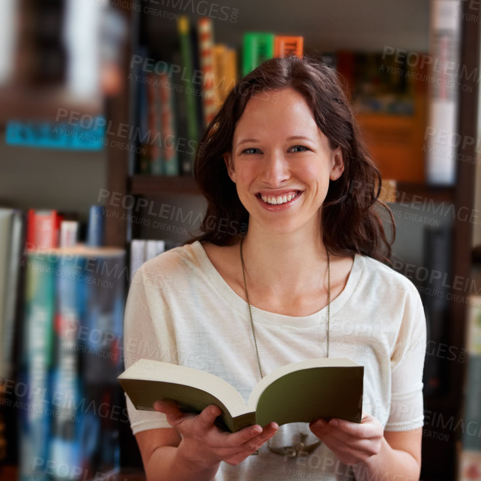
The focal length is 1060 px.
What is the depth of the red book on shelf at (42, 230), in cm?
215.2
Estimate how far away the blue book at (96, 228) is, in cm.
212.9
